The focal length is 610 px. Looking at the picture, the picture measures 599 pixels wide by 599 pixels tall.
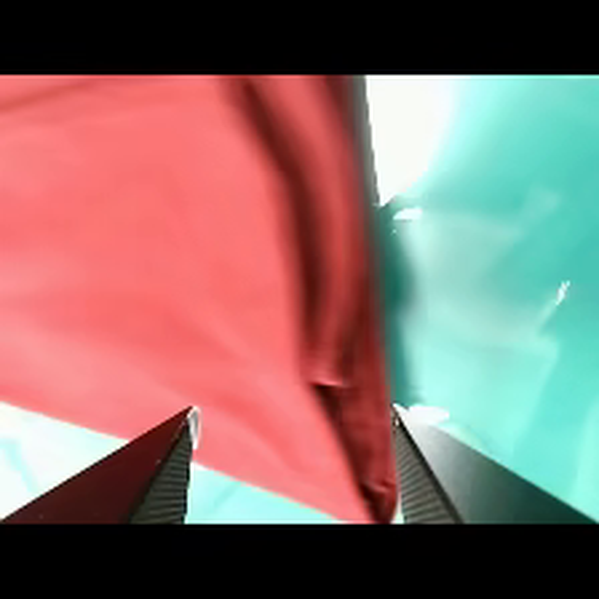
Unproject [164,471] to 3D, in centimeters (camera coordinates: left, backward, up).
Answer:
(2.1, -13.7, -3.1)

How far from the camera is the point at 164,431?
14.8 cm

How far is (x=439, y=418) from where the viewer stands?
22.8 centimetres

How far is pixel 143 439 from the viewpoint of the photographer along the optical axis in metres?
0.143

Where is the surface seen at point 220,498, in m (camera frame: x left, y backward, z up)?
(0.023, -0.351, -0.095)

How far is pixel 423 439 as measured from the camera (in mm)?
140

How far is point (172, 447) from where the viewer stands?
142 millimetres

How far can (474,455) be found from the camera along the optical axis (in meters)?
0.130

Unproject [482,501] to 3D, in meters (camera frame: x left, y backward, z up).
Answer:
(-0.040, -0.110, -0.030)

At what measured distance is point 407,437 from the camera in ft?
0.477

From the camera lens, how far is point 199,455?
0.323 meters

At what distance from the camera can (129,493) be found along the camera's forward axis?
0.118m
